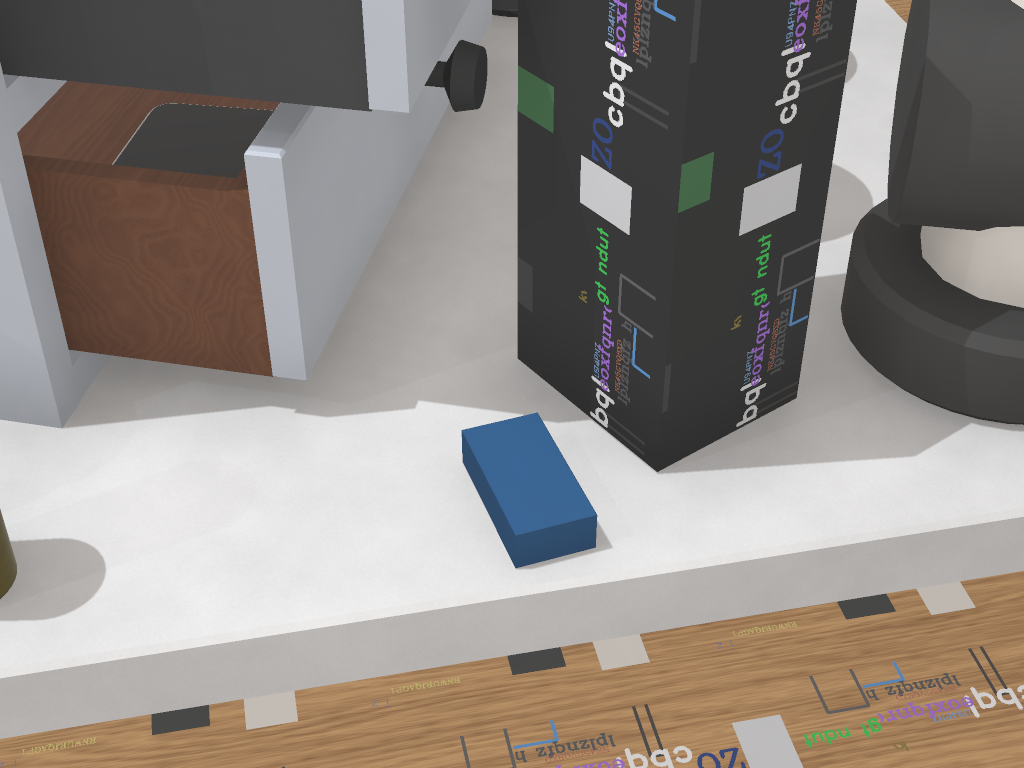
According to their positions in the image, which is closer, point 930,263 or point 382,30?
point 382,30

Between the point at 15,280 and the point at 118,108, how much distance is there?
20.0 centimetres

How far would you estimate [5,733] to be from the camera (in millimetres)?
438

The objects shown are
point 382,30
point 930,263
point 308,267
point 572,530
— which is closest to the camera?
point 382,30

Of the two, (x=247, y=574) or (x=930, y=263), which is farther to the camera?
(x=930, y=263)

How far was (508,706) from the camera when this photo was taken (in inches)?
47.50

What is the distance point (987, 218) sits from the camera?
48.0cm

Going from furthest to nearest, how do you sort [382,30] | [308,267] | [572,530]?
[308,267]
[572,530]
[382,30]

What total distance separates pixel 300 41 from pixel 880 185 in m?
0.30

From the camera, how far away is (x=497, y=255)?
589 mm

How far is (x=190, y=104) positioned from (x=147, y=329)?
16.5cm

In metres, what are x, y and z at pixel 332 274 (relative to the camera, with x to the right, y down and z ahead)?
(-0.062, -0.038, 0.513)

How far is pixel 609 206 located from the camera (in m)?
0.45

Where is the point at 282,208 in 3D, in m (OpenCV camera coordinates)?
(-0.071, -0.054, 0.457)

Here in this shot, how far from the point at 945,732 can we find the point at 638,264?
85.7cm

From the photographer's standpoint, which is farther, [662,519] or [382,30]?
[662,519]

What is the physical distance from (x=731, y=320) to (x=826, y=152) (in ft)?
0.20

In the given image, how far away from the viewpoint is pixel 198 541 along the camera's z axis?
0.46 m

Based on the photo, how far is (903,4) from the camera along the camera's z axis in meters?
2.26

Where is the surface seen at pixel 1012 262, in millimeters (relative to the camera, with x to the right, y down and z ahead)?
(166, -40, 492)

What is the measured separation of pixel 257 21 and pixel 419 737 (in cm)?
85.3

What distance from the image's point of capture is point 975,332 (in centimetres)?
49.0

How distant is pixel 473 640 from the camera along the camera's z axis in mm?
456
